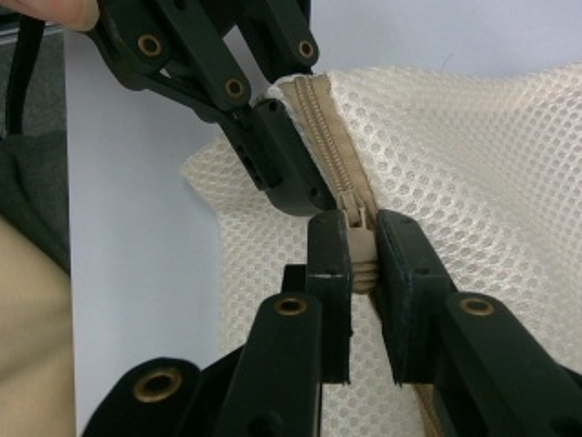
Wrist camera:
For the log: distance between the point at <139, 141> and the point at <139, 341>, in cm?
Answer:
approximately 8.8 cm
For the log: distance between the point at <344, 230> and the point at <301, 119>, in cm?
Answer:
approximately 3.6 cm
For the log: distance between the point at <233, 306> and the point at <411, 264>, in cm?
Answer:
approximately 9.6 cm
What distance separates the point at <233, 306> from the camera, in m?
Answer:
approximately 0.154 m
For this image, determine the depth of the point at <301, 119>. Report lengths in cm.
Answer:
approximately 10.7 cm
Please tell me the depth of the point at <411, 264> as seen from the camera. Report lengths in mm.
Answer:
approximately 73 mm
